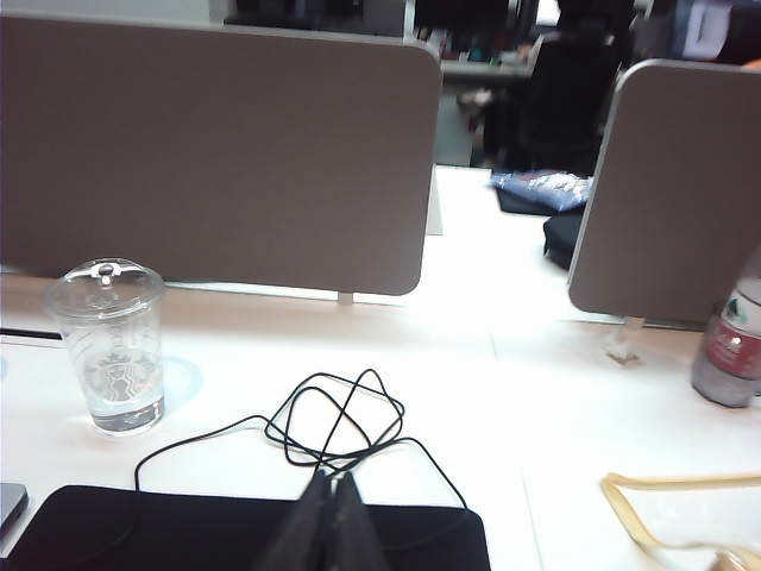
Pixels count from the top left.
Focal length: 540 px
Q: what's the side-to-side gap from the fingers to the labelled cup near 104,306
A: 232 mm to the left.
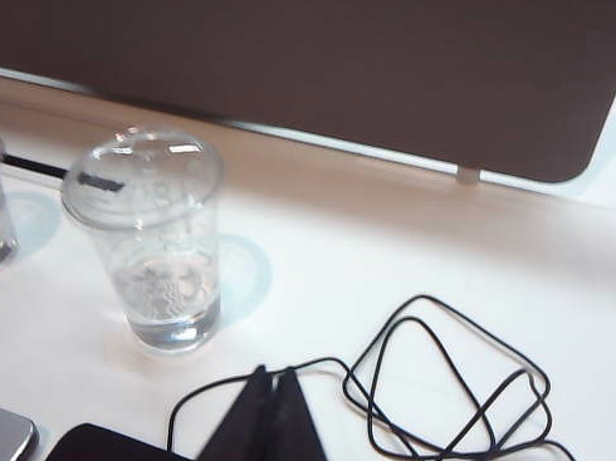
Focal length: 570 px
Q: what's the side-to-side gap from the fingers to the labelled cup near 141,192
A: 109 mm to the left.
